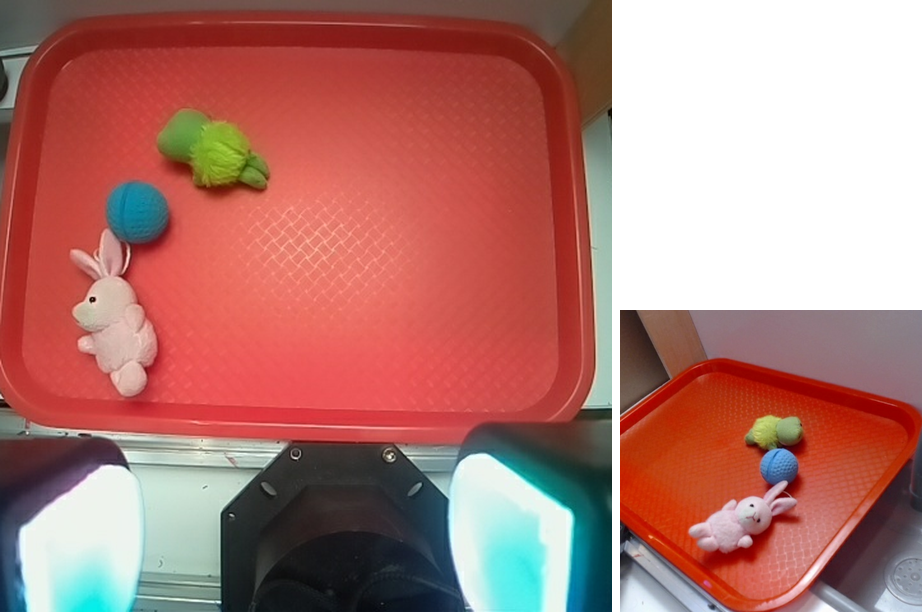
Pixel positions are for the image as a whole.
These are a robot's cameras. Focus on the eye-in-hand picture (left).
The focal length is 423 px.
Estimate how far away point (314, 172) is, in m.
0.32
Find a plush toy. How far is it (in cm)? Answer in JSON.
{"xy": [216, 150], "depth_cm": 29.7}
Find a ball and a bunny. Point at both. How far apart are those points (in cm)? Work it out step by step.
Ball: pixel (137, 212), depth ≈ 29.3 cm
Bunny: pixel (114, 321), depth ≈ 28.6 cm
Difference in the image plane ≈ 7.7 cm
Depth difference = 29.3 - 28.6 = 0.7 cm
Straight-line distance = √(difference in the image plane² + depth difference²) = √(7.7² + 0.7²) = 7.7 cm
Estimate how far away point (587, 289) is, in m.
0.29
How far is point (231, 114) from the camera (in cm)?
32.4
